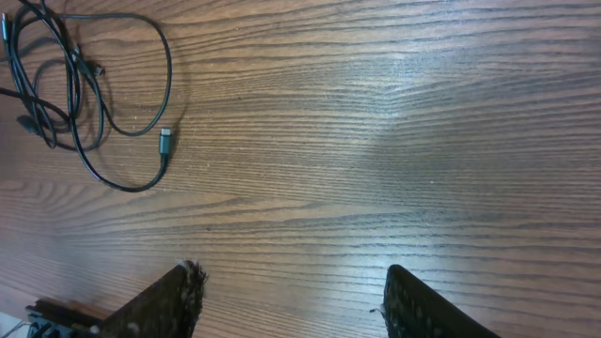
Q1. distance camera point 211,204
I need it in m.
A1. 0.303 meters

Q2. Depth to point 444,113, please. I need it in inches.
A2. 8.0 inches

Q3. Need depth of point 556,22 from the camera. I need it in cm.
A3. 17.1 centimeters

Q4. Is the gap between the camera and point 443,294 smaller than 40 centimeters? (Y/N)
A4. Y

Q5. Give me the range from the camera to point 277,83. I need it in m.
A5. 0.245 meters

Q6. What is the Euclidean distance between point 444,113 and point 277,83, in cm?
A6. 12.6 centimeters

